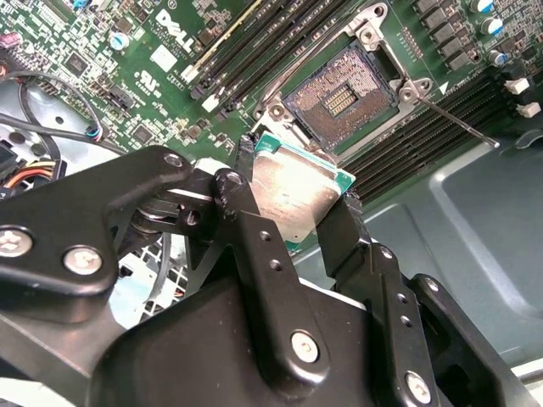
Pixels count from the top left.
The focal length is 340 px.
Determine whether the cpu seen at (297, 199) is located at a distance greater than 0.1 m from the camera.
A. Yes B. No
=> A
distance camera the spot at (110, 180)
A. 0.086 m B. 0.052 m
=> A
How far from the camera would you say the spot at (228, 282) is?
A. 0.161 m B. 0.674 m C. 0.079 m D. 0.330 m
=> C
